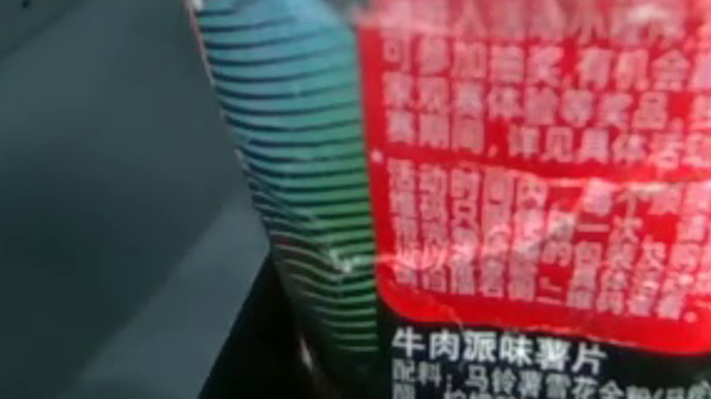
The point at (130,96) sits 38 cm from the camera.
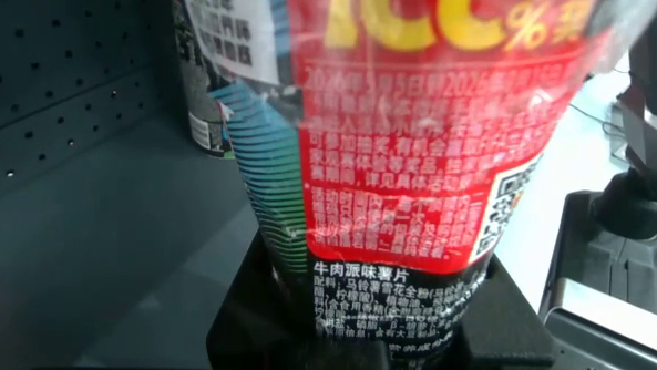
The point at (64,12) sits 24 cm from the camera.
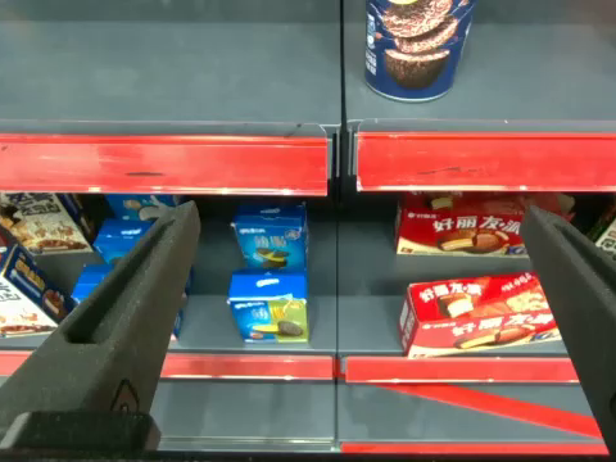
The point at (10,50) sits 35 cm from the camera.
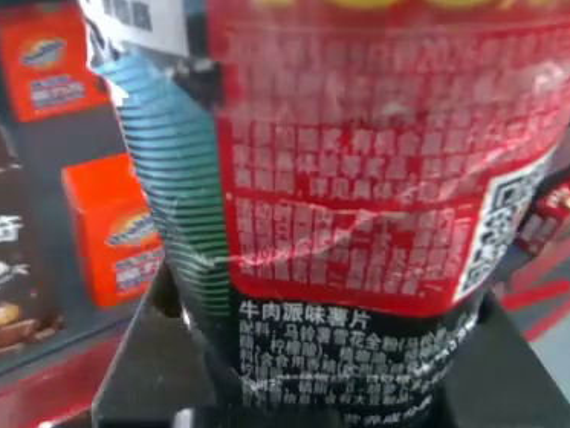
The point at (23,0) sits 39 cm from the camera.
